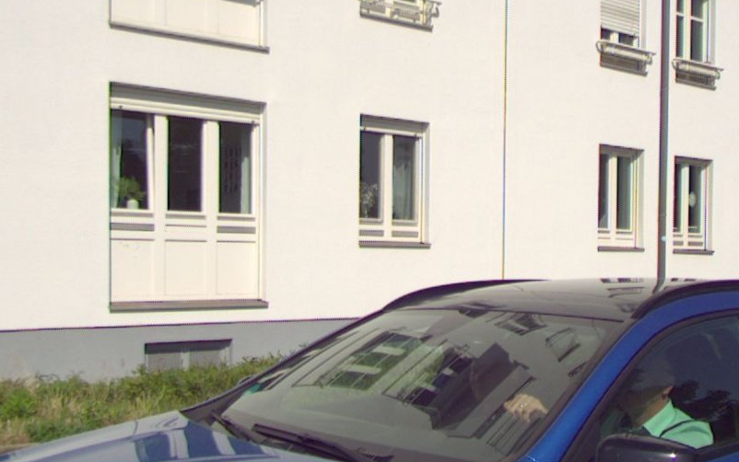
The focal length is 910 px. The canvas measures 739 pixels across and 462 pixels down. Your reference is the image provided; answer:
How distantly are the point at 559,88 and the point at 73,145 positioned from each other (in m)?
7.09

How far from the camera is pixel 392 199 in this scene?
11778 millimetres

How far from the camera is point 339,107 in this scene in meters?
11.1

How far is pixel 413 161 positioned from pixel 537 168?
2.04 metres

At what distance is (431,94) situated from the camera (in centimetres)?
1193

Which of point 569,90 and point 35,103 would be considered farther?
point 569,90

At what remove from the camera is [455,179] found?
39.9 feet

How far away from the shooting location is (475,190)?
40.7 feet

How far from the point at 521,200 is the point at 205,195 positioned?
4399 mm

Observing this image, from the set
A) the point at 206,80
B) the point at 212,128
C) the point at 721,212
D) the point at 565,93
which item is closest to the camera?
the point at 206,80

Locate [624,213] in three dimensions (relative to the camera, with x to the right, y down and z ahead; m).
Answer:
(4.22, -0.27, 15.00)

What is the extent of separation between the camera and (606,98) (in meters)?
14.0

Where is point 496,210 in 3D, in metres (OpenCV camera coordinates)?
(1.76, -0.27, 12.58)

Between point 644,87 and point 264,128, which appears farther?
point 644,87

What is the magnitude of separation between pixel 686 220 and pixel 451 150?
17.9 ft

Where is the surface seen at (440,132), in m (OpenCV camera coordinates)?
(0.95, -1.23, 12.05)

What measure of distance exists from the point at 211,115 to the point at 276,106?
782mm

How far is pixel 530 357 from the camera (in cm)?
340

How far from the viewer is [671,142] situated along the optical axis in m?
14.9

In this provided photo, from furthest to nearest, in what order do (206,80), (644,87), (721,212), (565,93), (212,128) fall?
(721,212) → (644,87) → (565,93) → (212,128) → (206,80)

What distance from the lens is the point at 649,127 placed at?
1454 cm

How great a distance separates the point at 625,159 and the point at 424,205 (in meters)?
4.68

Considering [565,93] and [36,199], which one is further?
[565,93]
